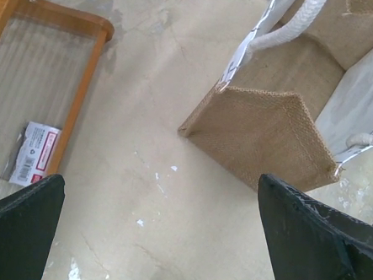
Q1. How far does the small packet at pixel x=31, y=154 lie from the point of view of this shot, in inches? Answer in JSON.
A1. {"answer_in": 13.6}

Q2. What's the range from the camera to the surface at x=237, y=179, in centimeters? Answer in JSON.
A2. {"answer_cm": 39.0}

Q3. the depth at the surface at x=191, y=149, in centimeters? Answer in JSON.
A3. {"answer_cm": 39.2}

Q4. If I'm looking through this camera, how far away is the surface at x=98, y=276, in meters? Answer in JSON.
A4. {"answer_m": 0.347}

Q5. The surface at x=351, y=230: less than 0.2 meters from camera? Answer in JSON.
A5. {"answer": true}

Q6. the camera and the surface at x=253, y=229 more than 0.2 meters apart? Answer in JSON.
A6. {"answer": true}

